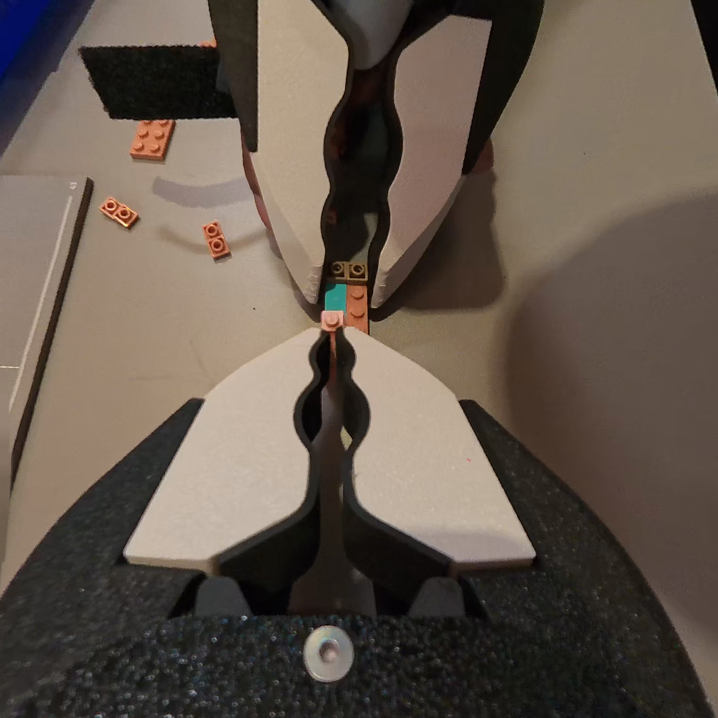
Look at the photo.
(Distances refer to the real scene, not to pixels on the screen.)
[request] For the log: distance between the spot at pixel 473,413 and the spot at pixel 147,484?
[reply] 2.6 inches
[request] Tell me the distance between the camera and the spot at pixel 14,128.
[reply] 8.0 inches
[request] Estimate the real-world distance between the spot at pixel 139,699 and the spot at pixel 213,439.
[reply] 1.7 inches
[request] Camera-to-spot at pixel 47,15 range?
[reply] 9.0 inches
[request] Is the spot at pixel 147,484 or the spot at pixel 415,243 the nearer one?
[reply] the spot at pixel 147,484
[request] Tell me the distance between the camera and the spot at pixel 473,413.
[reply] 3.6 inches
